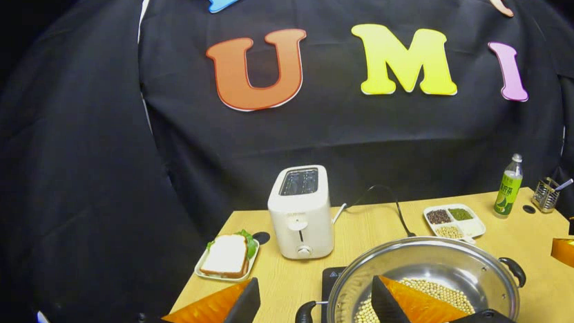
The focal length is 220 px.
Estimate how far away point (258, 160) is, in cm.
64.5
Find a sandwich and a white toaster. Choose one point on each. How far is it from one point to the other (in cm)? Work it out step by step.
Sandwich: pixel (226, 256), depth ≈ 42.0 cm
White toaster: pixel (301, 212), depth ≈ 39.4 cm
Difference in the image plane ≈ 19.9 cm
Depth difference = 42.0 - 39.4 = 2.6 cm
Straight-line distance = sqrt(difference in the image plane^2 + depth difference^2) = sqrt(19.9^2 + 2.6^2) = 20.1 cm
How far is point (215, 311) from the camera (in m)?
0.09
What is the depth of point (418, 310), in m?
0.09
